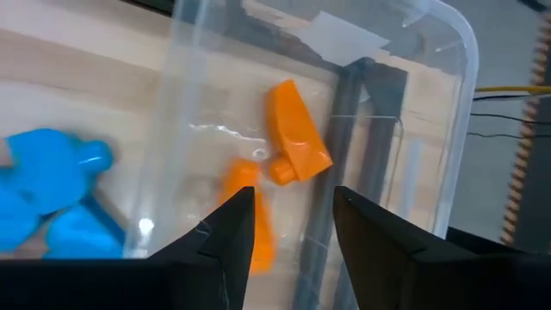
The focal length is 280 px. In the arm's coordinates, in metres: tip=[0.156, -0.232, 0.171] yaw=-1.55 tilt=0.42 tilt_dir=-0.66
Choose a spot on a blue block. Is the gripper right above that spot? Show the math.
Blue block: at (84, 235)
Where the gripper would land: (235, 164)
Gap right in the picture ≈ -0.125 m
Gap up in the picture ≈ -0.052 m
Picture right, in the arm's axes = (cos(yaw), sin(yaw)) = (cos(-1.55), sin(-1.55)) = (0.021, -1.000)
Picture up, in the arm's axes = (-sin(yaw), cos(yaw)) = (1.000, 0.021)
Move = gap right × picture right + gap up × picture up = -0.125 × (0.021, -1.000) + (-0.052) × (1.000, 0.021) = (-0.055, 0.124) m
Target = tip + move = (0.156, -0.232) + (-0.055, 0.124) = (0.101, -0.108) m
Length of the move = √((-0.055)² + 0.124²) = 0.136 m
Lined up (within 0.02 m)? 0.136 ≥ 0.02, so no
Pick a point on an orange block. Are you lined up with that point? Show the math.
Orange block: at (303, 160)
Where the gripper would land: (235, 164)
Gap right in the picture ≈ 0.063 m
Gap up in the picture ≈ 0.005 m
Picture right, in the arm's axes = (cos(yaw), sin(yaw)) = (cos(-1.55), sin(-1.55)) = (0.021, -1.000)
Picture up, in the arm's axes = (-sin(yaw), cos(yaw)) = (1.000, 0.021)
Move = gap right × picture right + gap up × picture up = 0.063 × (0.021, -1.000) + 0.005 × (1.000, 0.021) = (0.006, -0.063) m
Target = tip + move = (0.156, -0.232) + (0.006, -0.063) = (0.162, -0.295) m
Length of the move = √(0.006² + (-0.063)²) = 0.063 m
Lined up (within 0.02 m)? 0.063 ≥ 0.02, so no
